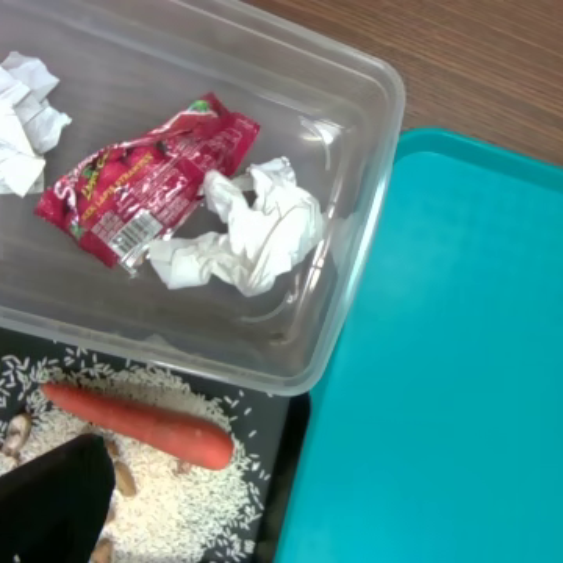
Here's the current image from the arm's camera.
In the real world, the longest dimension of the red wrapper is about 12 cm.
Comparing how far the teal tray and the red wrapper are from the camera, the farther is the teal tray.
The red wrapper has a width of 6 cm.
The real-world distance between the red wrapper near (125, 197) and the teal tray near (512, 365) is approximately 31 cm.
